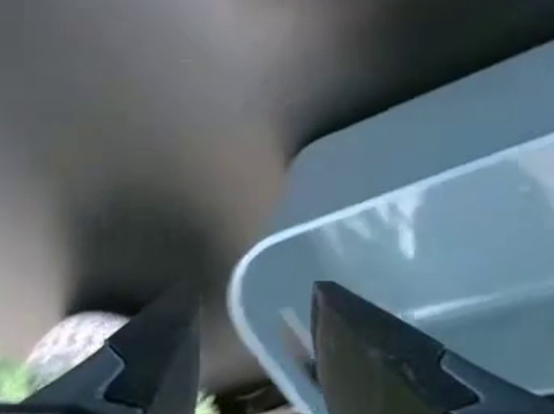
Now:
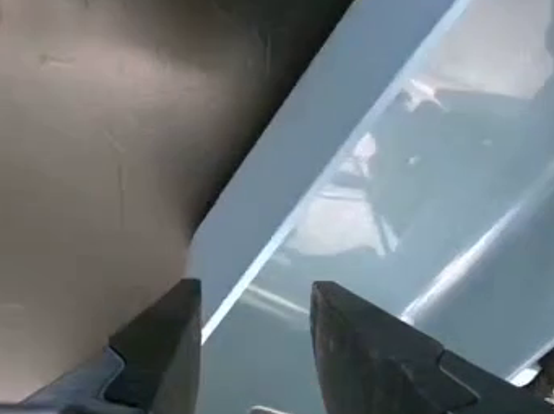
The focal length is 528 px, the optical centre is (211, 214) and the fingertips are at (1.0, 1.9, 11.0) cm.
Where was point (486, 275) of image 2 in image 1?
[526, 312]
